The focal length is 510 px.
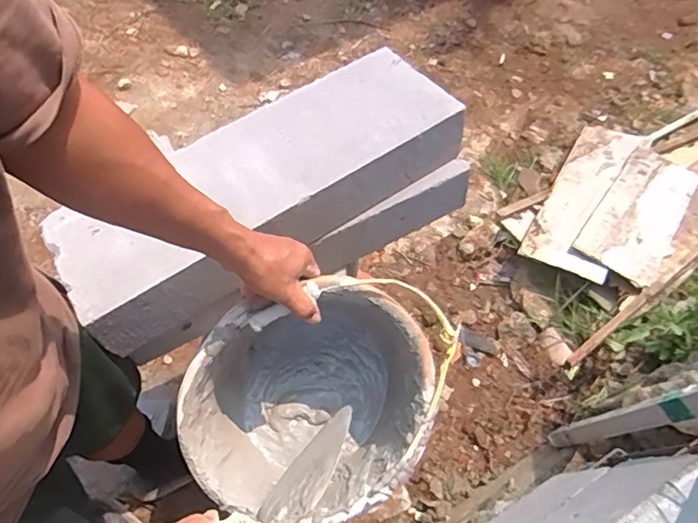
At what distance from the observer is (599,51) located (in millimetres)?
1908

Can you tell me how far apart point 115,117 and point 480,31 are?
6.120 feet

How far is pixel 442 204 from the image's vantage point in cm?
83.0

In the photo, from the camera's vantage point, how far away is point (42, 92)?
1.018 ft

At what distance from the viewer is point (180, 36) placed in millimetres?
1773

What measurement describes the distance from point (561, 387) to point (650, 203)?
580 millimetres

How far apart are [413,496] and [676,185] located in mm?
1116

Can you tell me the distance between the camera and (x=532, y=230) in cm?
131.3

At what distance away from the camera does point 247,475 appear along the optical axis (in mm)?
602

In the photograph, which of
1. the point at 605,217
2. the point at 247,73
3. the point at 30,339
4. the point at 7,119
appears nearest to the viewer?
the point at 7,119

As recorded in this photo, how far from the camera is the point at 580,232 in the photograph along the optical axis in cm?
128.0

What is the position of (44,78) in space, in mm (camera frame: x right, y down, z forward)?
(-185, -111, 310)

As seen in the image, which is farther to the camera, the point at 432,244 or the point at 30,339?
the point at 432,244

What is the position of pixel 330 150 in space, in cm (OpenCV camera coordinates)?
(-2.6, -15.7, 72.0)

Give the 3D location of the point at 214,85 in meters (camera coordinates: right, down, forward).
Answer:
(-0.442, -0.579, 1.676)

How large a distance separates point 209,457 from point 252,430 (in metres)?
0.088

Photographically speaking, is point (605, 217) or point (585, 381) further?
point (605, 217)

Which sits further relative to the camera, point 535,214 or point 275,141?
point 535,214

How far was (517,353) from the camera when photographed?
1.204 meters

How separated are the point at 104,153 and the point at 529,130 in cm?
150.5

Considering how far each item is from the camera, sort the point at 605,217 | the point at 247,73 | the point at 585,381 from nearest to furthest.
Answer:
the point at 585,381, the point at 605,217, the point at 247,73

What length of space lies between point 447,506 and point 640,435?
0.384 m

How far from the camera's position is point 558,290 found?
1.228 metres
